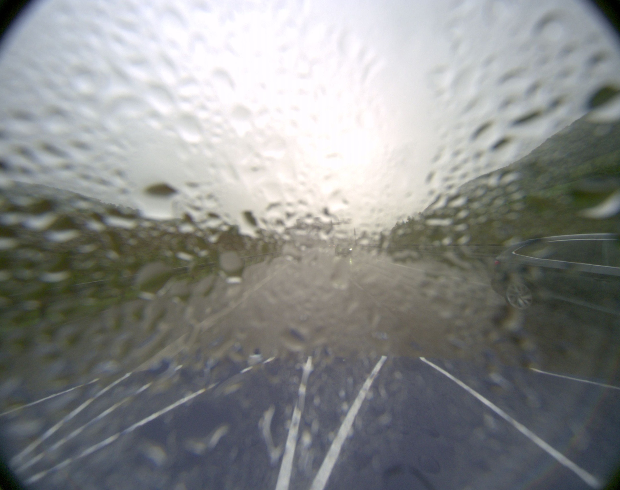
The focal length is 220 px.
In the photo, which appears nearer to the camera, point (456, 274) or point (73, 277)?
point (456, 274)

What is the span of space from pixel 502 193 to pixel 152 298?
7030 cm

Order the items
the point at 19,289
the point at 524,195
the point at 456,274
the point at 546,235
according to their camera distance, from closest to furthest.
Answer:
the point at 456,274
the point at 19,289
the point at 546,235
the point at 524,195

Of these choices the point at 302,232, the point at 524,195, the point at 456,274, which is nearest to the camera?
the point at 456,274

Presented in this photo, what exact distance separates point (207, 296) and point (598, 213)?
47.3m

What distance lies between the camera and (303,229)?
68.1 metres

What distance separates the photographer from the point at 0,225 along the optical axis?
9877mm

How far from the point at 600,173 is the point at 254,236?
60387mm

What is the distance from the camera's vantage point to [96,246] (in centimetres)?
1247

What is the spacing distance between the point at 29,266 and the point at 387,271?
50.2 feet

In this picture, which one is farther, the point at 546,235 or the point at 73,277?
the point at 546,235

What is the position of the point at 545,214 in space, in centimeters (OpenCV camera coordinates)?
(4017, -561, 3740)

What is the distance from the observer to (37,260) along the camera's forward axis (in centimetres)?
887

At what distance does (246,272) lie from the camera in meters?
14.1

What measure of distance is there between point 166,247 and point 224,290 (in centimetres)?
1245

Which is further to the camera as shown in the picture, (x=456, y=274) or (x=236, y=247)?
(x=236, y=247)

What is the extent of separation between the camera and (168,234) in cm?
2145

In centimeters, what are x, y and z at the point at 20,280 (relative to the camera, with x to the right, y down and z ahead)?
(-1016, 114, 761)

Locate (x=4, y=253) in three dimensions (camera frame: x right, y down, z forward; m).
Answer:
(-11.79, 0.25, 8.37)

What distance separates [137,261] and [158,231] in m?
9.59

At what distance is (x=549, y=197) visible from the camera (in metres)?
39.8

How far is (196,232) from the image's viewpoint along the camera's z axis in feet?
93.6

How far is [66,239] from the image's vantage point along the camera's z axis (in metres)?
11.6
